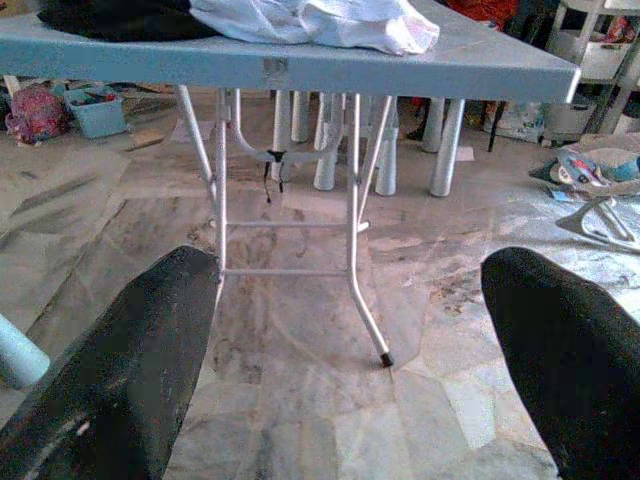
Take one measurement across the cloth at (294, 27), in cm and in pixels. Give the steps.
Actual span ≈ 28.2 cm
Endpoints: (211, 27), (438, 27)
Span in the image = 438 - 211 = 227 px
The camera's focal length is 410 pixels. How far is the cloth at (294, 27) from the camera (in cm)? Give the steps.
Depth = focal length × actual span / span in the image = 410 × 28.2 / 227 = 50.9 cm
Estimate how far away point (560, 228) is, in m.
1.470
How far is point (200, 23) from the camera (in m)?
0.502
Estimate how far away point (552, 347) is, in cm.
7.5
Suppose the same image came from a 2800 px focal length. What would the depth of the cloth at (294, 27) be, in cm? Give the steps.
Depth = focal length × actual span / span in the image = 2800 × 28.2 / 227 = 347.8 cm
